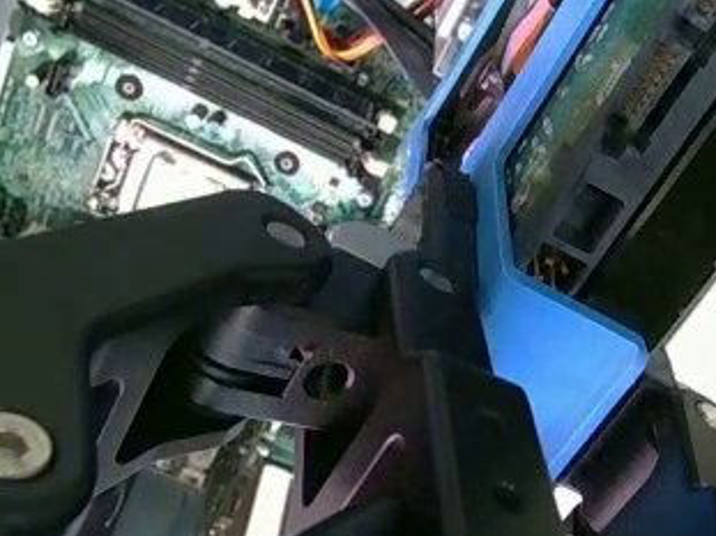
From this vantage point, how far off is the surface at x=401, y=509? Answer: Looks like 8.3 cm.
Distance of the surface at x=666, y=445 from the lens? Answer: The surface at x=666, y=445 sits about 11.5 cm away.
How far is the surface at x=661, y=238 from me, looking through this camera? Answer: Estimated at 12.5 cm.
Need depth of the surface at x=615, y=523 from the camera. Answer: Maybe 11.7 cm.
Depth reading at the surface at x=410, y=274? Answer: Approximately 11.7 cm.
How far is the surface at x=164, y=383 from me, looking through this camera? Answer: Roughly 10.7 cm.
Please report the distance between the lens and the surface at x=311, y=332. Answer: 11.1 cm or so.
